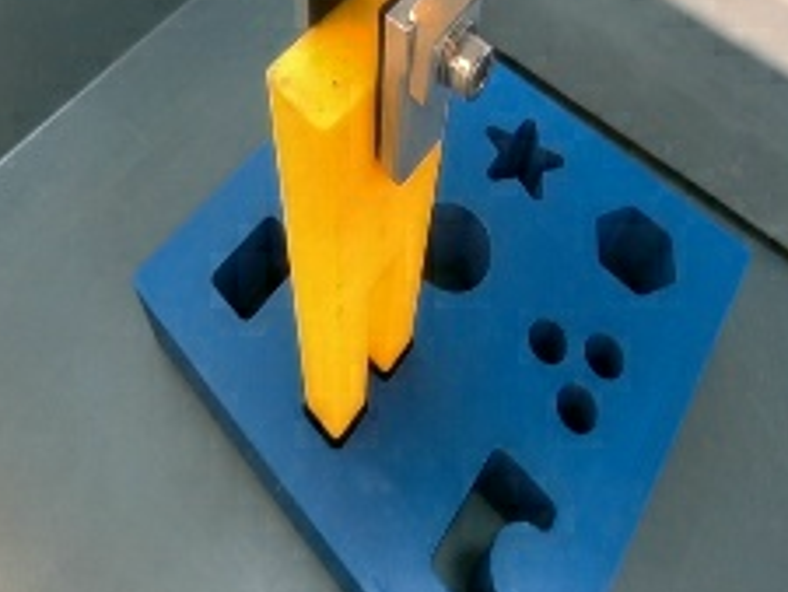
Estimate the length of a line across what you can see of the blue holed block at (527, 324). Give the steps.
Real size ≈ 24.4 cm
Edges: (287, 506), (690, 203)
Size in the image = √((690 - 287)² + (506 - 203)²) = 504 px
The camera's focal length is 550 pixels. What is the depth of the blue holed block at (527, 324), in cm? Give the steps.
Distance = focal length × real size / size in the image = 550 × 24.4 / 504 = 26.6 cm
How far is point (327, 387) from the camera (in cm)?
21.1
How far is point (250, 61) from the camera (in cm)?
41.7
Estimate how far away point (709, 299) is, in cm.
27.1
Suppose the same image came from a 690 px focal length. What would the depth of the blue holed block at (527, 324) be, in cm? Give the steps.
Distance = focal length × real size / size in the image = 690 × 24.4 / 504 = 33.4 cm
